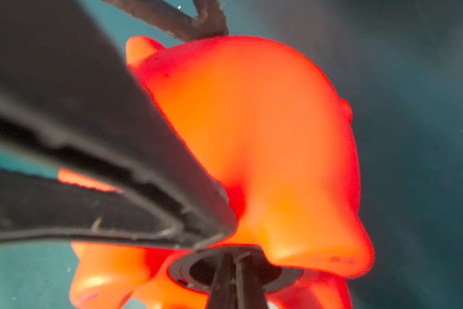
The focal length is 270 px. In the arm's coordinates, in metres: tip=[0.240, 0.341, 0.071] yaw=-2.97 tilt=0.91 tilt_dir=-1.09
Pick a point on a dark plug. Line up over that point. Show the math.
Dark plug: at (190, 272)
Going straight down, the gripper lands at: (270, 261)
Error right in the image ≈ -0.009 m
Error up in the image ≈ 0.002 m
Image right, in the arm's axes = (cos(yaw), sin(yaw)) = (cos(-2.97), sin(-2.97)) = (-0.985, -0.171)
Image up, in the arm's axes = (-sin(yaw), cos(yaw)) = (0.171, -0.985)
Move = error right × image right + error up × image up = -0.009 × (-0.985, -0.171) + 0.002 × (0.171, -0.985) = (0.009, 0.000) m
New position = tip + move = (0.240, 0.341) + (0.009, 0.000) = (0.249, 0.341) m
Length of the move = √(0.009² + 0.000²) = 0.009 m
Lined up to begin with (within 0.02 m)? 0.009 < 0.02, so yes
